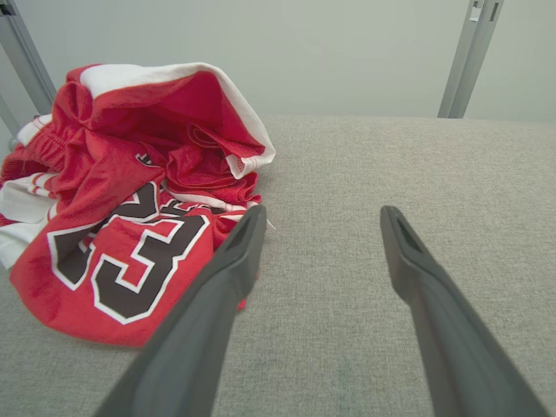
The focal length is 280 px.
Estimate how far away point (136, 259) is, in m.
0.16
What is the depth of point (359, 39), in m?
0.61
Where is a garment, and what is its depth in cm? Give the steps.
Pixel: (125, 197)
Edge pixels: (26, 305), (219, 69)
Size in the image = sqrt((219 - 26)^2 + (305 - 69)^2) = 305 px
True size: about 17.7 cm
Distance = focal length * true size / size in the image = 280 * 17.7 / 305 = 16.2 cm
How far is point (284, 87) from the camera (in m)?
0.68
